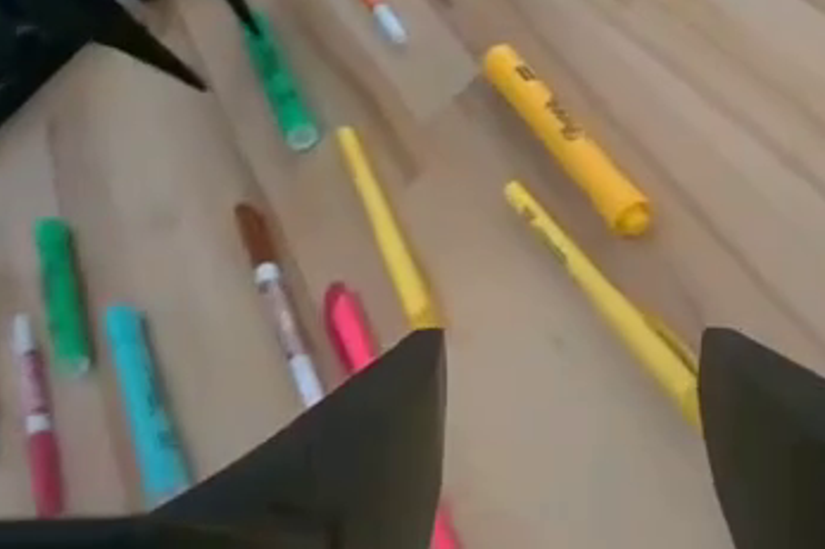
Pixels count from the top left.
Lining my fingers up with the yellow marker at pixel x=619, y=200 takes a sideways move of 0.03 m to the right.
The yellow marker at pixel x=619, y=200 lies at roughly 0.30 m from the camera.
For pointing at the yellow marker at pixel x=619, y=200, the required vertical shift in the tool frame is down.
